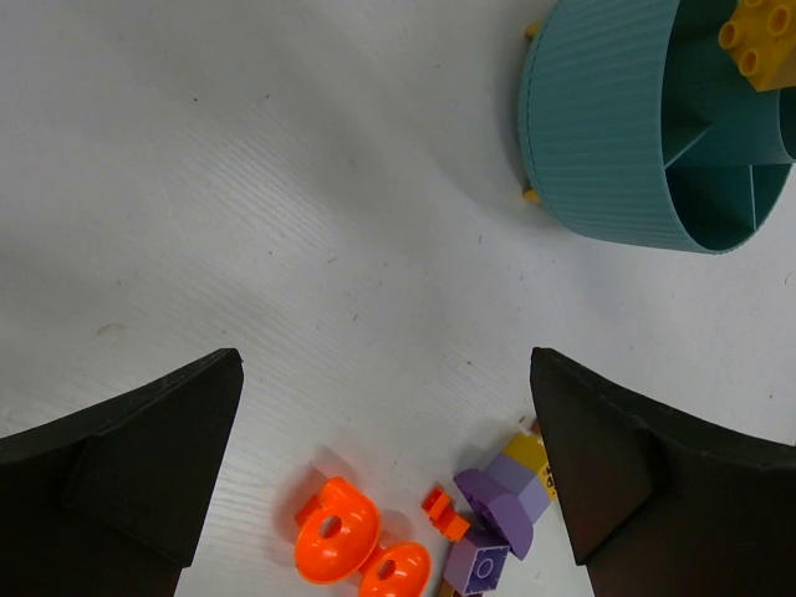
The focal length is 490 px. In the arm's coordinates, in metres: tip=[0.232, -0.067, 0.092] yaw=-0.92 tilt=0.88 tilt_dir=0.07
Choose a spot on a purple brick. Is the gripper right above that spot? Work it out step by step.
Purple brick: at (476, 559)
Spot straight below the gripper: (282, 312)
Offset right in the image ≈ 0.111 m
Offset up in the image ≈ -0.168 m
Image right, in the arm's axes = (cos(yaw), sin(yaw)) = (cos(-0.92), sin(-0.92)) = (0.606, -0.796)
Image up, in the arm's axes = (-sin(yaw), cos(yaw)) = (0.796, 0.606)
Move = offset right × image right + offset up × image up = 0.111 × (0.606, -0.796) + (-0.168) × (0.796, 0.606) = (-0.066, -0.190) m
New position = tip + move = (0.232, -0.067) + (-0.066, -0.190) = (0.166, -0.257) m
Distance to move = √((-0.066)² + (-0.190)²) = 0.201 m
Lined up (within 0.02 m)? 0.201 ≥ 0.02, so no
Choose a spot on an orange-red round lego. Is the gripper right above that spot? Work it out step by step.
Orange-red round lego: at (341, 525)
Spot straight below the gripper: (282, 312)
Offset right in the image ≈ 0.024 m
Offset up in the image ≈ -0.115 m
Image right, in the arm's axes = (cos(yaw), sin(yaw)) = (cos(-0.92), sin(-0.92)) = (0.606, -0.796)
Image up, in the arm's axes = (-sin(yaw), cos(yaw)) = (0.796, 0.606)
Move = offset right × image right + offset up × image up = 0.024 × (0.606, -0.796) + (-0.115) × (0.796, 0.606) = (-0.077, -0.089) m
New position = tip + move = (0.232, -0.067) + (-0.077, -0.089) = (0.155, -0.156) m
Distance to move = √((-0.077)² + (-0.089)²) = 0.118 m
Lined up (within 0.02 m)? 0.118 ≥ 0.02, so no
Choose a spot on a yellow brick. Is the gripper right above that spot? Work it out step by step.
Yellow brick: at (759, 36)
Spot straight below the gripper: (282, 312)
Offset right in the image ≈ 0.144 m
Offset up in the image ≈ 0.108 m
Image right, in the arm's axes = (cos(yaw), sin(yaw)) = (cos(-0.92), sin(-0.92)) = (0.606, -0.796)
Image up, in the arm's axes = (-sin(yaw), cos(yaw)) = (0.796, 0.606)
Move = offset right × image right + offset up × image up = 0.144 × (0.606, -0.796) + 0.108 × (0.796, 0.606) = (0.173, -0.049) m
New position = tip + move = (0.232, -0.067) + (0.173, -0.049) = (0.405, -0.116) m
Distance to move = √(0.173² + (-0.049)²) = 0.180 m
Lined up (within 0.02 m)? 0.180 ≥ 0.02, so no
